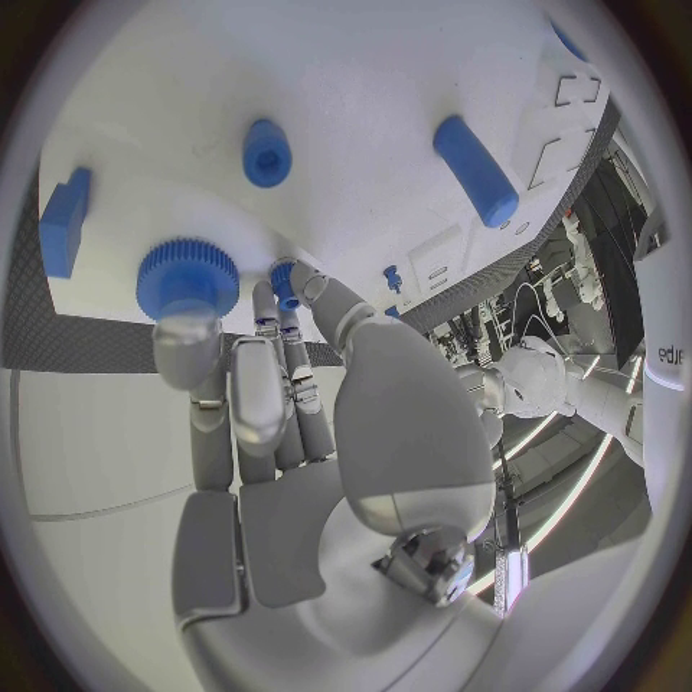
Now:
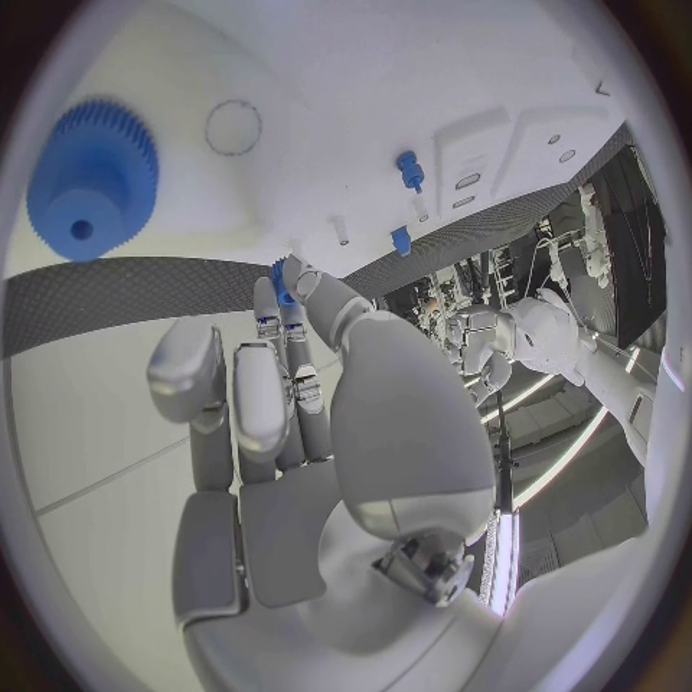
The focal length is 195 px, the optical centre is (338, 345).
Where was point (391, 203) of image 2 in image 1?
[372, 295]
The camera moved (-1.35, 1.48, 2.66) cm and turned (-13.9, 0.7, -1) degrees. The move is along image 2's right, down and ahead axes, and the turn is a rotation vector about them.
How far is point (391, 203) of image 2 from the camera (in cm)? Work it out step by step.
Same point in image 1: (372, 295)
Lens distortion: too large to triangulate
Depth: about 15.0 cm
